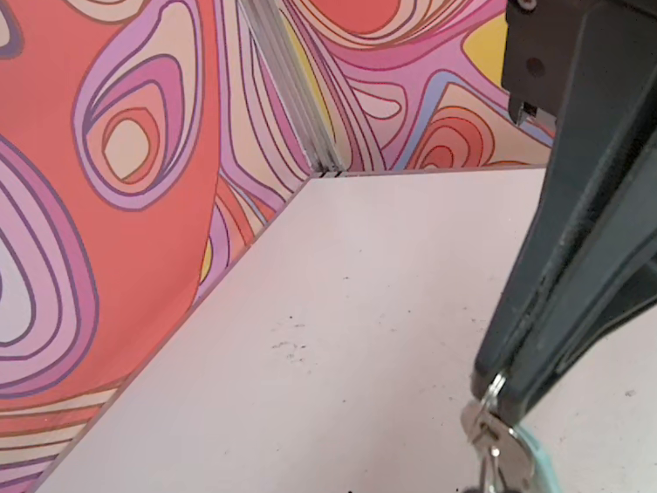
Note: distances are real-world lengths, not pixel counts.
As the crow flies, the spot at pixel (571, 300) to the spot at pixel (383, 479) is 409mm.
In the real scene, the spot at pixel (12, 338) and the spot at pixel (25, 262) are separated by 68mm, point to point.
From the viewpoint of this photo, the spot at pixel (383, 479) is 478mm away.
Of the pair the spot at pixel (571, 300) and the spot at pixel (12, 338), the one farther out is the spot at pixel (12, 338).
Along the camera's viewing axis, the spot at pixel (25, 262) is 682mm out.
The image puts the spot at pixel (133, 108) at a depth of 762mm.
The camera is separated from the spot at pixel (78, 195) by 719mm.
